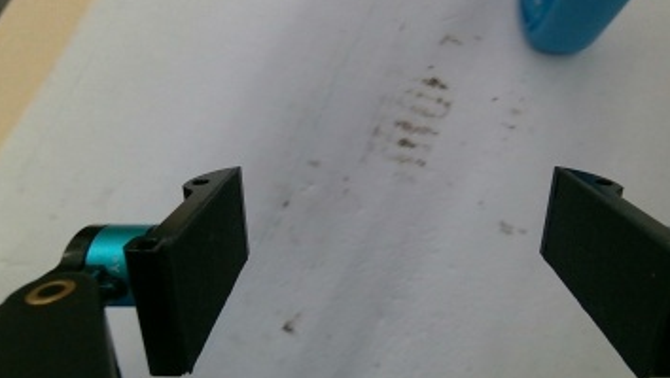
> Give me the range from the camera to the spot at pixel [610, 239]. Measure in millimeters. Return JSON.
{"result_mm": 78}
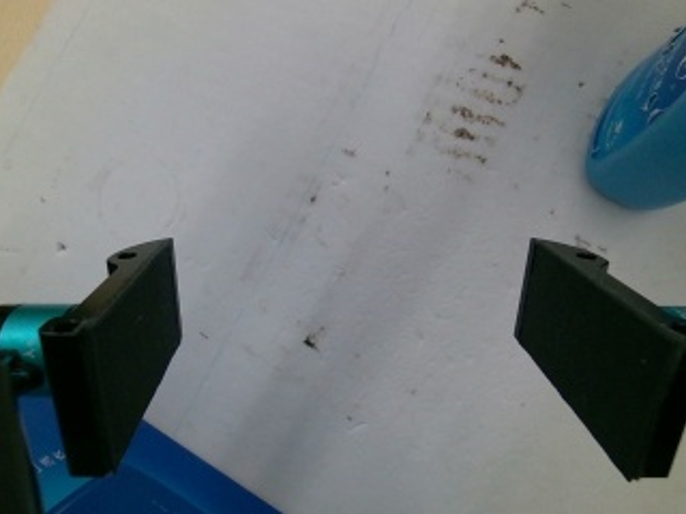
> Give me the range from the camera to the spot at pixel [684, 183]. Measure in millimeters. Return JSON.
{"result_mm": 194}
